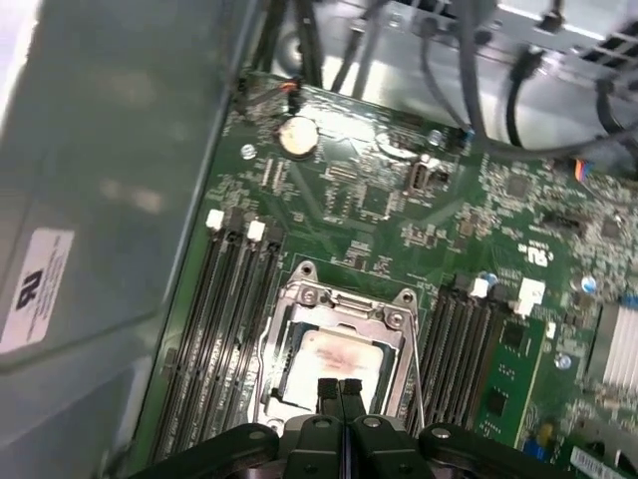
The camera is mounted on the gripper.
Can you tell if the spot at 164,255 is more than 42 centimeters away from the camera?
No.
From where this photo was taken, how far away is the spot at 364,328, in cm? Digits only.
20.3
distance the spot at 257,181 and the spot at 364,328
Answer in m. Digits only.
0.095
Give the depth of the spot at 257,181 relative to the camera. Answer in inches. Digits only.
8.3
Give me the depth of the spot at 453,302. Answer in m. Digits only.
0.208
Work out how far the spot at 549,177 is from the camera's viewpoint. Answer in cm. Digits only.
21.8
